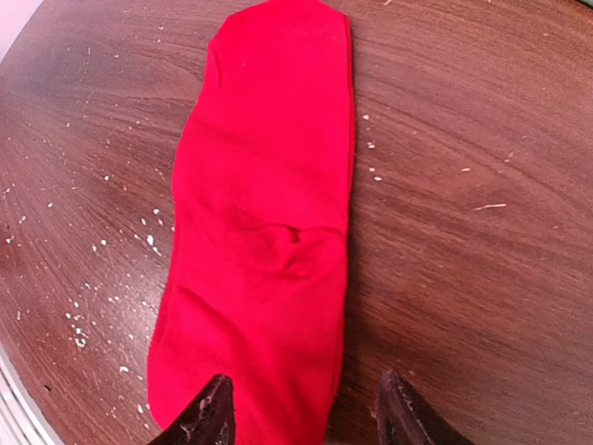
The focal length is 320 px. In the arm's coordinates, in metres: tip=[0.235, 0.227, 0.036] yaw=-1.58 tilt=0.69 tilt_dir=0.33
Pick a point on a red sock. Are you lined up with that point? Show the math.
Red sock: pixel (252, 312)
Spot straight below the gripper: (316, 378)
Offset right in the image ~ -0.024 m
Offset up in the image ~ 0.025 m
Image right, in the arm's axes = (cos(yaw), sin(yaw)) = (cos(-1.58), sin(-1.58)) = (-0.009, -1.000)
Image up, in the arm's axes = (-sin(yaw), cos(yaw)) = (1.000, -0.009)
Move = offset right * image right + offset up * image up = -0.024 * (-0.009, -1.000) + 0.025 * (1.000, -0.009) = (0.025, 0.024) m
Target = tip + move = (0.235, 0.227) + (0.025, 0.024) = (0.260, 0.251) m
Distance to move = sqrt(0.025**2 + 0.024**2) = 0.035 m
Lined up (within 0.02 m)? 0.035 >= 0.02, so no
